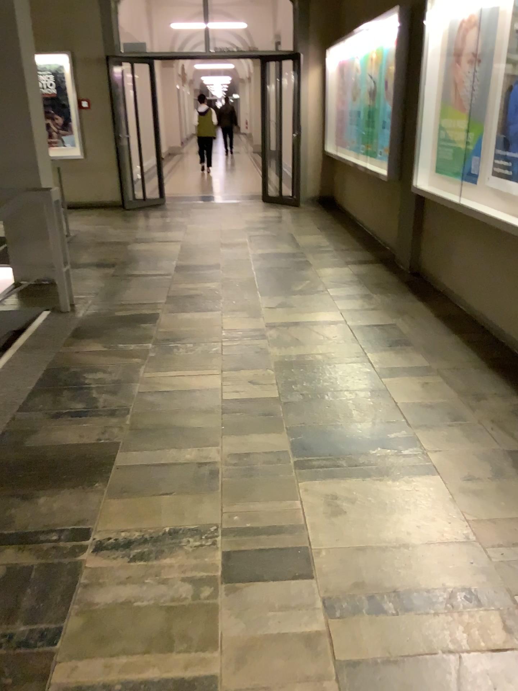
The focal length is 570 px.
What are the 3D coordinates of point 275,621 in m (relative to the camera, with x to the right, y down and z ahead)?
(0.05, 0.83, 1.67)

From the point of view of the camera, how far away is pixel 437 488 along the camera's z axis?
224 cm

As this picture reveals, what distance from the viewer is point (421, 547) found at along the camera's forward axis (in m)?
1.93

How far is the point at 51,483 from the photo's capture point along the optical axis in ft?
7.64

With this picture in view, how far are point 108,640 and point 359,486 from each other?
1088mm

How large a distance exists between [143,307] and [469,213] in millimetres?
2420

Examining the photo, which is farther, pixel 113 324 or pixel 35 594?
pixel 113 324

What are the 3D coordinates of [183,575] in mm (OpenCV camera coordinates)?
(-241, 765, 1842)

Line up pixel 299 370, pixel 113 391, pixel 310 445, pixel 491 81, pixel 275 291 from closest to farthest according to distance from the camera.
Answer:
pixel 310 445, pixel 113 391, pixel 299 370, pixel 491 81, pixel 275 291

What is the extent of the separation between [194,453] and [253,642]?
1009 millimetres

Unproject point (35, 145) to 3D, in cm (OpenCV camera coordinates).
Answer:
(-181, -156, 464)

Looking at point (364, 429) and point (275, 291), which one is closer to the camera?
point (364, 429)

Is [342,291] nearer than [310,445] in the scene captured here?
No

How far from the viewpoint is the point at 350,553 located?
191 cm

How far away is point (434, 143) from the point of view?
456cm

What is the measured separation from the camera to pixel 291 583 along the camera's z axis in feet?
5.90

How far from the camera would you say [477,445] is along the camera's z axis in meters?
2.53

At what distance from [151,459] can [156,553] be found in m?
0.59

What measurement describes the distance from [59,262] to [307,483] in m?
2.86

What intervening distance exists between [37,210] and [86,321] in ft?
3.51

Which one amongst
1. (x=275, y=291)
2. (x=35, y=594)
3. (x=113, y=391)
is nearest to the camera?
(x=35, y=594)

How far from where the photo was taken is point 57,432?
8.87ft

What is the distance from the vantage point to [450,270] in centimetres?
434
